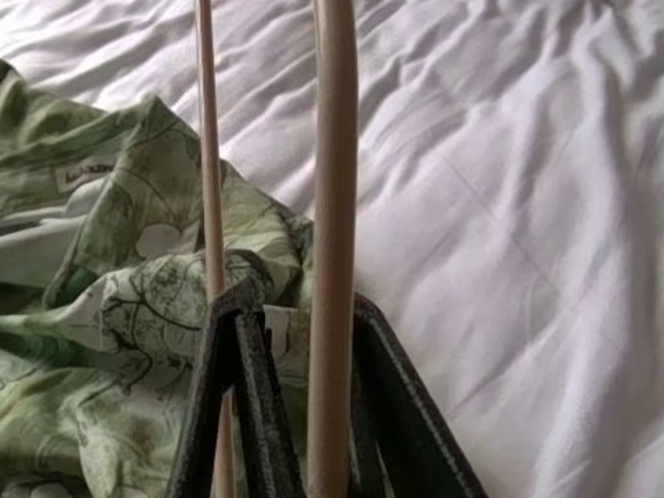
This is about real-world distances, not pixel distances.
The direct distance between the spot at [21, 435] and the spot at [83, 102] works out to 296 millimeters.
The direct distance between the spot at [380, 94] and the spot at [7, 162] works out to 242 millimeters.
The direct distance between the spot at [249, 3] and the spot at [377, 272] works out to 295 millimeters.
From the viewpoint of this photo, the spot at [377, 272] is 454 millimeters away.
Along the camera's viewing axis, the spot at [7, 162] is 565 millimeters out.
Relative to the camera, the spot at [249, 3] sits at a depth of 664 millimeters.
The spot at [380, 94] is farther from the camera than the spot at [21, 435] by 173 millimeters.
